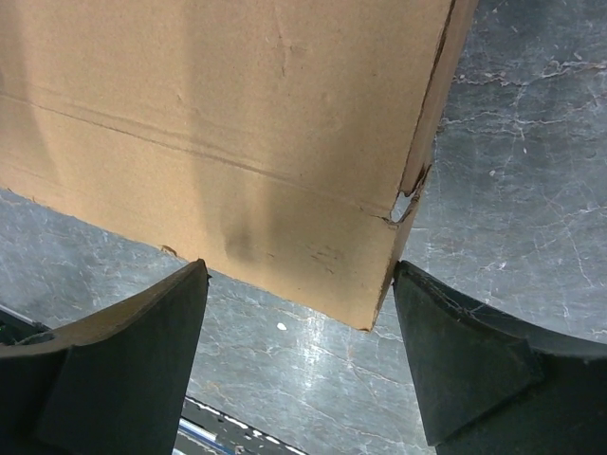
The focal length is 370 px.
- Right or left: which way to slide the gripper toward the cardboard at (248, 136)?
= left
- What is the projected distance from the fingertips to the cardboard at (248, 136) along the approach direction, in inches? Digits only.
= 1.0
